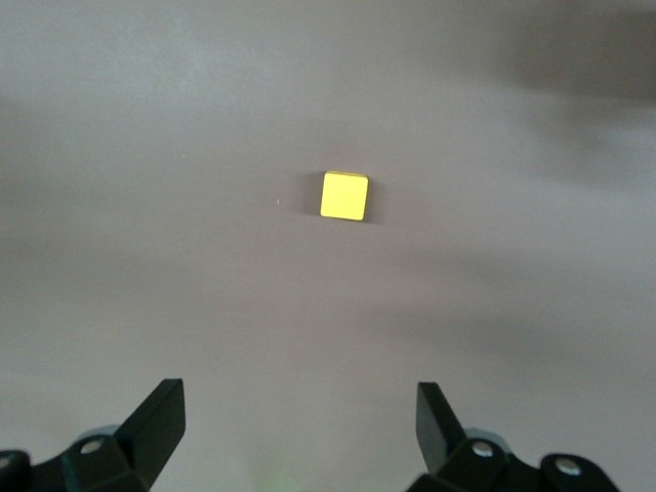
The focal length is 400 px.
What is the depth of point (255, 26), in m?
0.461
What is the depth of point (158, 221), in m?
0.524
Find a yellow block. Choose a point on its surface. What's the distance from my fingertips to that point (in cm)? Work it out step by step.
Where the fingertips would meet: pixel (304, 392), depth ≈ 16.4 cm
Yellow block: pixel (344, 189), depth ≈ 45.5 cm
Forward = object depth - fingertip depth = 45.5 - 16.4 = 29.1 cm
Right of the fingertips ≈ 2.7 cm
Down from the fingertips ≈ -12.7 cm
Distance = sqrt(forward^2 + right^2 + down^2) = sqrt(29.1^2 + 2.7^2 + (-12.7)^2) = 31.9 cm
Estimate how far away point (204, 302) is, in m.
0.550
